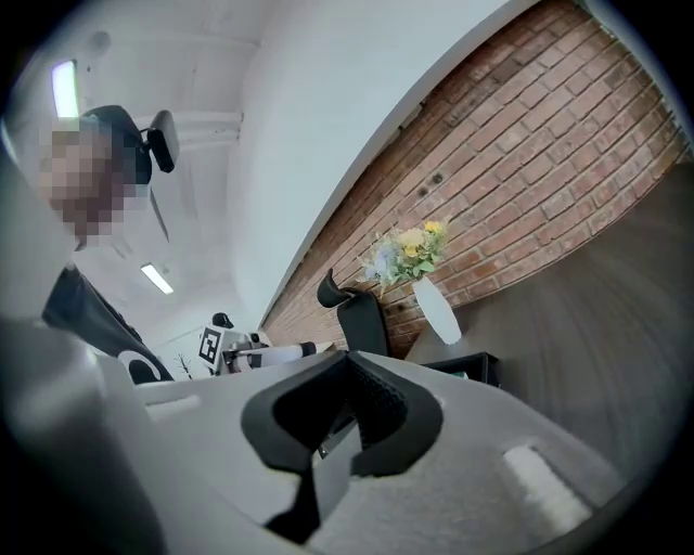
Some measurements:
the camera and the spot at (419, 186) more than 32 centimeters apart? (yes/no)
yes
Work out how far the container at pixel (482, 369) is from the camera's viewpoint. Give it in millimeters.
181 millimeters
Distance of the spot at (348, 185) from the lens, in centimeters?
64.4 centimeters
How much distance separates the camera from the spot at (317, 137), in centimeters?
57.3 centimeters
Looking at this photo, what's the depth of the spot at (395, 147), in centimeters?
52.1 centimeters
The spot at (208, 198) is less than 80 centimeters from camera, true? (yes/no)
no
